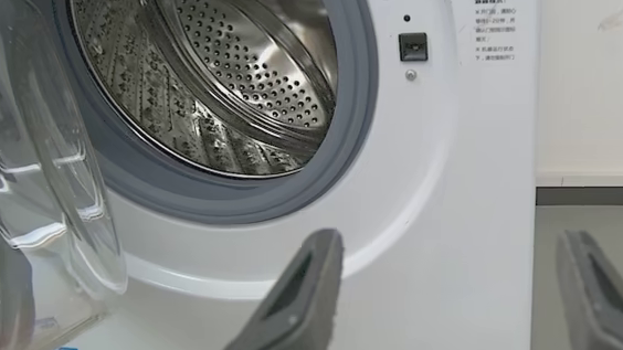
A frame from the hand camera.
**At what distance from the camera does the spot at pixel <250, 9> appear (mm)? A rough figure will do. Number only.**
872

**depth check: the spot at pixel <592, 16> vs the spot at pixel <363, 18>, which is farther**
spot at pixel <592, 16>

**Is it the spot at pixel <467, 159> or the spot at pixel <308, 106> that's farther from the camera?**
spot at pixel <308, 106>

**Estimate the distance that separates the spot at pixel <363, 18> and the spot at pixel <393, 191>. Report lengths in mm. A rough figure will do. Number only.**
152

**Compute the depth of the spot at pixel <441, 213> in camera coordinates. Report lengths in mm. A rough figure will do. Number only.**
472

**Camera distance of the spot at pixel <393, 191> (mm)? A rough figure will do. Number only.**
497

